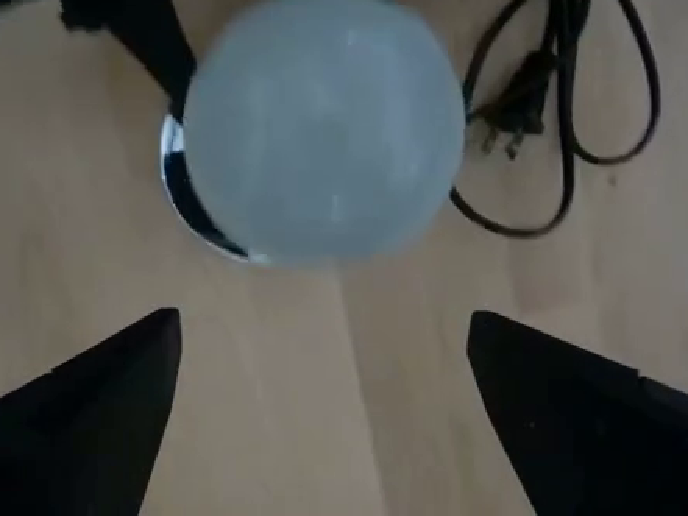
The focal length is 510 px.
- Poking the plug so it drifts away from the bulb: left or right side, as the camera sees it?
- left
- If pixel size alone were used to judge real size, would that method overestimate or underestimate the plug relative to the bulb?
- underestimate
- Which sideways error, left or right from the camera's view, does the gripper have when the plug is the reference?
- left
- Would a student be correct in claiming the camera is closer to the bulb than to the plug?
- yes
